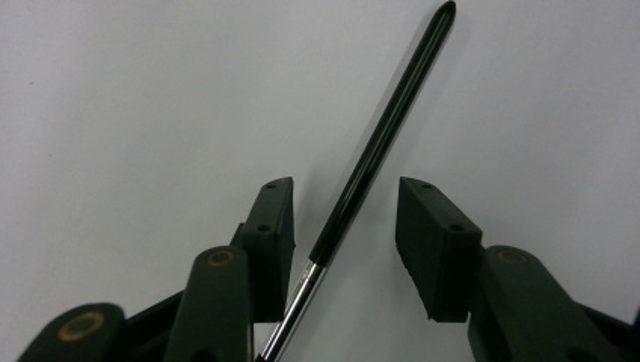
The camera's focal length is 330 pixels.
The z-distance from the camera to the metal collar seen at 302,291 is 12.1 cm.
The distance between the lens and the spot at 436,275 is 7.1 cm.
The estimated depth of the spot at 488,42 from the camera is 11.4 cm.
